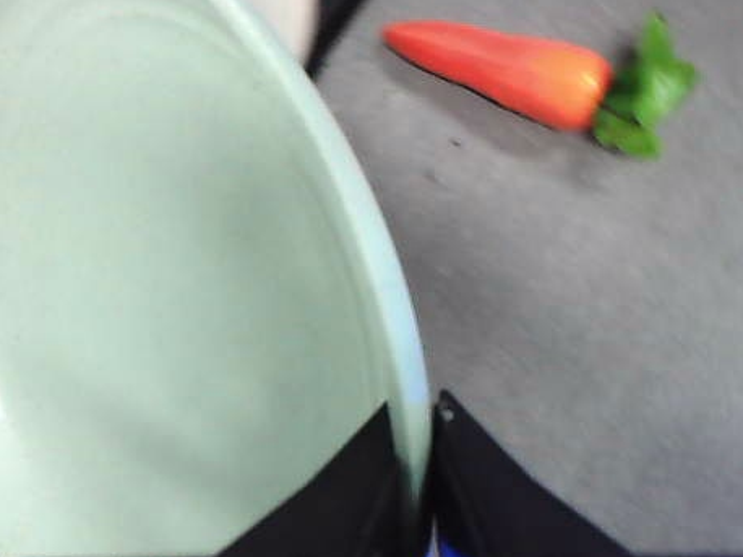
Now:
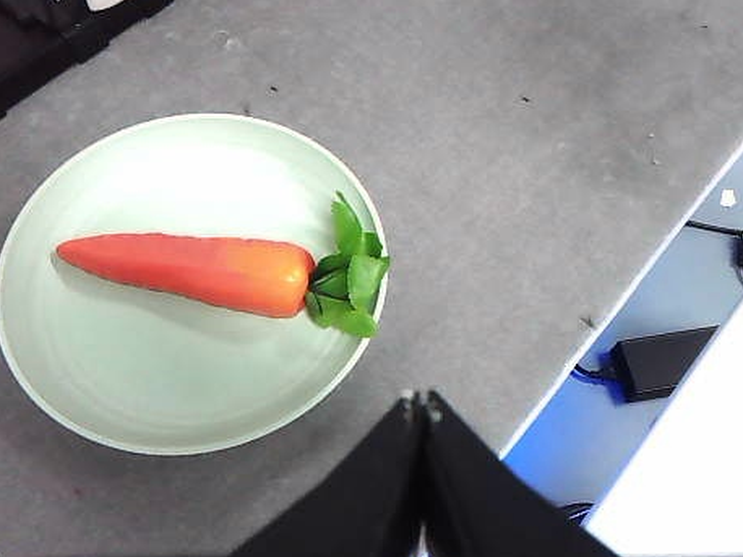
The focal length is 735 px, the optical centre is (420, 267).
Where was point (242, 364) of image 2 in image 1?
hidden
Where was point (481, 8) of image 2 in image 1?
out of view
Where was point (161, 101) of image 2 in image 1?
hidden
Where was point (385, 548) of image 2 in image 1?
on the gripper
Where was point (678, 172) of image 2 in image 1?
out of view
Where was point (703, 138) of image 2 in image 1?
out of view
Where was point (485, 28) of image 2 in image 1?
out of view
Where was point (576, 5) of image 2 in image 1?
out of view
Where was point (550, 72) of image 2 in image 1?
out of view
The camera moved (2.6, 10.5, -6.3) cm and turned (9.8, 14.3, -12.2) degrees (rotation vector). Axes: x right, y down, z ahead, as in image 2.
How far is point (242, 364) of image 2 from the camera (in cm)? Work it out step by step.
Same point in image 1: hidden, so can't triangulate
Depth by eye ≈ 38.9 cm
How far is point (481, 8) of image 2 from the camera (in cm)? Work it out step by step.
Same point in image 1: out of view, so can't triangulate
Depth by eye ≈ 52.0 cm
